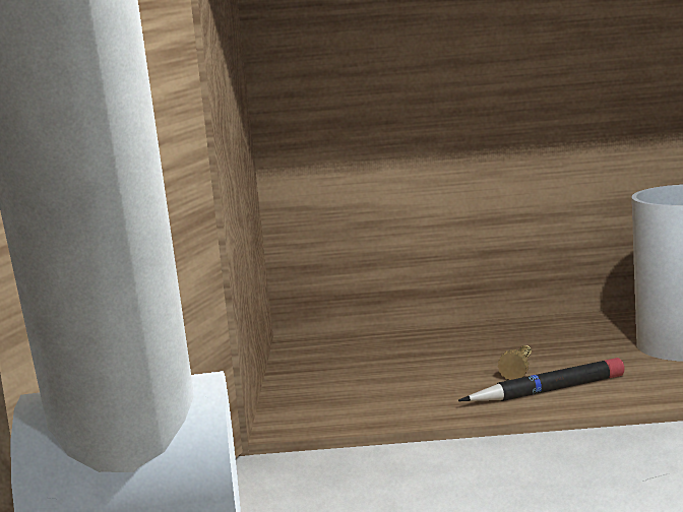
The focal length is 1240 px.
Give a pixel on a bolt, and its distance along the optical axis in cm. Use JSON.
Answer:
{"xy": [514, 363], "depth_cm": 78.8}

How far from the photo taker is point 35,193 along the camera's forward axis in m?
0.340

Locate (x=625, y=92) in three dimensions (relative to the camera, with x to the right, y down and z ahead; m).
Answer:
(0.204, -0.117, 0.884)

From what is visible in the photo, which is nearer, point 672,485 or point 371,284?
point 672,485

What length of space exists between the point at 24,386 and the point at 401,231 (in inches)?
16.70

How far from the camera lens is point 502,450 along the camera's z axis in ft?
2.297

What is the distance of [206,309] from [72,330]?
1.060 feet

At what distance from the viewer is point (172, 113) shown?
2.125 ft

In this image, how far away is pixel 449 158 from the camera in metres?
0.898

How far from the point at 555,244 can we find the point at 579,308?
5.3 centimetres

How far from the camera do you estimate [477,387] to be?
0.786 m

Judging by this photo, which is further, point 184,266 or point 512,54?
point 512,54

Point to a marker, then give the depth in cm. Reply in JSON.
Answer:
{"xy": [550, 381], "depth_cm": 76.1}

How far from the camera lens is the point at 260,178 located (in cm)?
90.3

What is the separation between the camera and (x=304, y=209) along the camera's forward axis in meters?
0.908

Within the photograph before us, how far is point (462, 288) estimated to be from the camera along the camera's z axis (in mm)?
920

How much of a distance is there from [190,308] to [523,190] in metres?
0.327

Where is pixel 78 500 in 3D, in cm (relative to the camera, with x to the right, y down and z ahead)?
(-8.2, 7.6, 38.6)
